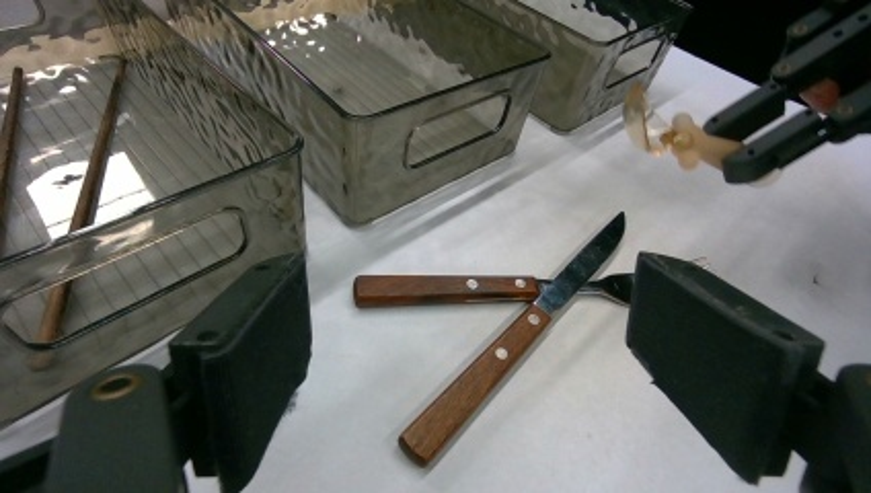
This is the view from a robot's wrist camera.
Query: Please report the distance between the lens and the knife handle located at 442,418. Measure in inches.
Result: 7.5 in.
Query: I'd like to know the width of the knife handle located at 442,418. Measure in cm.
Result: 1.4 cm.
